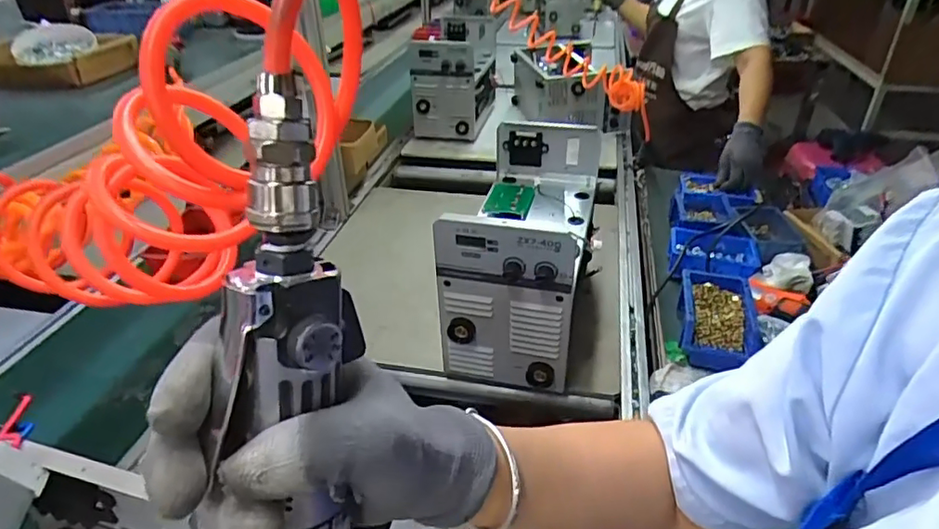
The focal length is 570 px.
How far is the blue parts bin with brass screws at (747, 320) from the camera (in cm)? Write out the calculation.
Edges: (719, 274), (719, 372)
Physical span ≈ 15.2 cm
Span in the image = 372 - 274 = 98 px
Distance from the camera = focal length * physical span / span in the image = 570 * 15.2 / 98 = 88.4 cm
